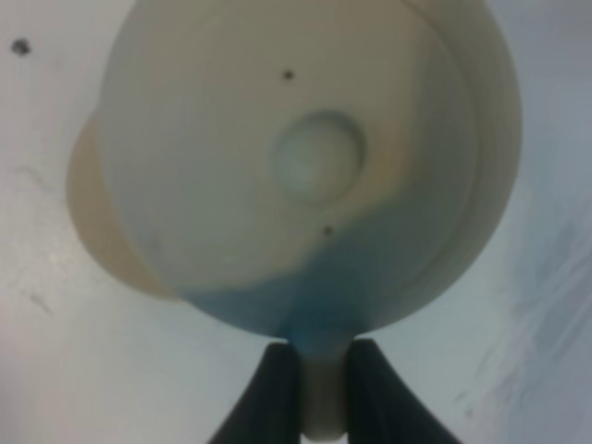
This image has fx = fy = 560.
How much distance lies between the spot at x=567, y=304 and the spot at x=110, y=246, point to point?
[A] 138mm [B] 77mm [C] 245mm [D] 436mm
C

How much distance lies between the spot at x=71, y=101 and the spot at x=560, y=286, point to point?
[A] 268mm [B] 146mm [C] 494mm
A

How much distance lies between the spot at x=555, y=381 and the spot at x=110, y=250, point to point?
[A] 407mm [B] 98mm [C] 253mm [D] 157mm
C

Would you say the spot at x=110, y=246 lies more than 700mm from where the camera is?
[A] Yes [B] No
B

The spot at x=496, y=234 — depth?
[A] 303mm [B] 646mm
A

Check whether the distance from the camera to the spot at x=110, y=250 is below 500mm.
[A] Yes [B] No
A

